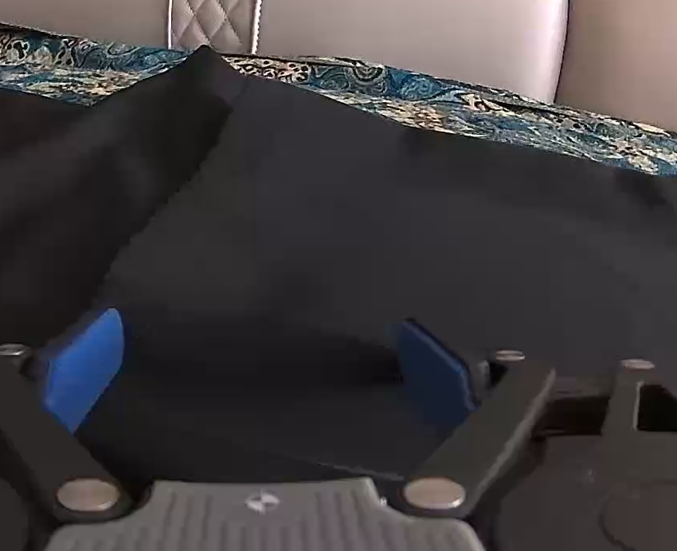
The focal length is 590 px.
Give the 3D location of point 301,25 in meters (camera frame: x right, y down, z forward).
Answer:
(-0.030, -0.222, 0.494)

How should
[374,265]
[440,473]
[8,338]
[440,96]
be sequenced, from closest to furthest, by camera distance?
[440,473], [8,338], [374,265], [440,96]

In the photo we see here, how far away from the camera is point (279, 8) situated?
0.488 m

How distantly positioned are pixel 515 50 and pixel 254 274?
1.383ft

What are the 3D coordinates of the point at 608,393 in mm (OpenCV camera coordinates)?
(42, 19, 83)

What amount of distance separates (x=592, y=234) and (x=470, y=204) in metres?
0.053

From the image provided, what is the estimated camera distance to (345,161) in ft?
0.806

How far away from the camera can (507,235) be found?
214 mm

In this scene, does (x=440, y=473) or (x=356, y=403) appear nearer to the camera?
(x=440, y=473)

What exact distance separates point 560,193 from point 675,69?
15.33 inches

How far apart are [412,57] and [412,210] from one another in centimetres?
33.3

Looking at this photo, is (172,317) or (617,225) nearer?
(172,317)

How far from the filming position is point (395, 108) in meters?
0.391

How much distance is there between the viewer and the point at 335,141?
0.257 metres

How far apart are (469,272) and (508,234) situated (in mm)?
27

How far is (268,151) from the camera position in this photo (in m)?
0.246

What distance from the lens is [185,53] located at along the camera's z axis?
0.492m

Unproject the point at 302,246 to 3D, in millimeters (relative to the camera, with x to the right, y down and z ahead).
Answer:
(-12, -10, 204)

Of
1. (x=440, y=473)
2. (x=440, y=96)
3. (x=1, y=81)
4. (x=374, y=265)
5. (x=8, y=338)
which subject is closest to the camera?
(x=440, y=473)

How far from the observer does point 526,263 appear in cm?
20.6

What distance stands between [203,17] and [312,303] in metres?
0.408

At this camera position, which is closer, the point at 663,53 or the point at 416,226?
the point at 416,226

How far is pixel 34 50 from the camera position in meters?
0.495
